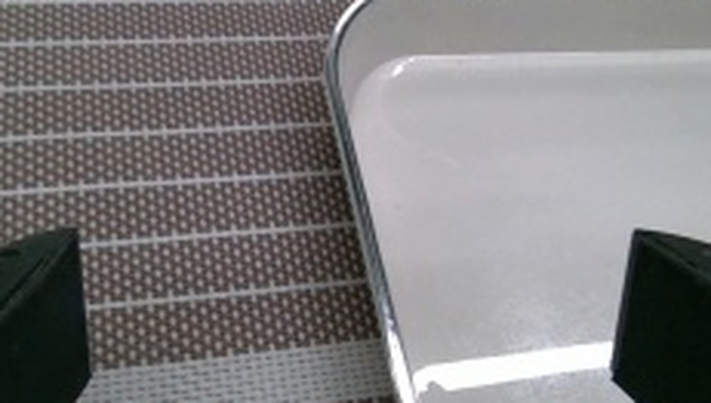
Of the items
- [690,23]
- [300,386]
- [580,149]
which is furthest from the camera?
[690,23]

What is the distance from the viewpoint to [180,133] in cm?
14.5

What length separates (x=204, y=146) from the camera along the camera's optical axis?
14.5 cm

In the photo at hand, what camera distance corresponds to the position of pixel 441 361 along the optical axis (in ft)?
0.440

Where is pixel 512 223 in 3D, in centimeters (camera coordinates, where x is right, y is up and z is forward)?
(3.5, -0.5, 15.5)

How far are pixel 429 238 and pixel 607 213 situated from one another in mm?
46

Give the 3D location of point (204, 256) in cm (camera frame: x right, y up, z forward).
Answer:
(-3.1, -1.1, 13.2)

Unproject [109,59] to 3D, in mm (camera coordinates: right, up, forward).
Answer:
(-57, 33, 150)

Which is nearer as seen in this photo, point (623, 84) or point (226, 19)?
point (226, 19)

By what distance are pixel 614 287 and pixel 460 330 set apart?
3.9 cm

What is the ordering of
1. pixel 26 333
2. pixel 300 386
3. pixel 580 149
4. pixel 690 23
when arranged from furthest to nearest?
pixel 690 23 → pixel 580 149 → pixel 300 386 → pixel 26 333

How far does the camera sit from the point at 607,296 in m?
0.152

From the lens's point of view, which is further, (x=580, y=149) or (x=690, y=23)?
(x=690, y=23)

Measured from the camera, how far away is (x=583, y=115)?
177mm

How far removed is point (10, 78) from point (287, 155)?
2.50 inches

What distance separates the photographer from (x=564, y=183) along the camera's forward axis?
0.540ft

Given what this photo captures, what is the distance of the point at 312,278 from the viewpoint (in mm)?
135

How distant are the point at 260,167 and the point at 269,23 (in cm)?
4.3

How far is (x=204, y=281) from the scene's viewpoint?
0.129m

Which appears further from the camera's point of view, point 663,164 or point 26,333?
point 663,164

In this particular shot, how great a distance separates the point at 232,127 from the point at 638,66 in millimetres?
114

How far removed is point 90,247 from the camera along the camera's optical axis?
12.7 cm

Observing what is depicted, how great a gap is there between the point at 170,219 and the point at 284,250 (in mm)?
24
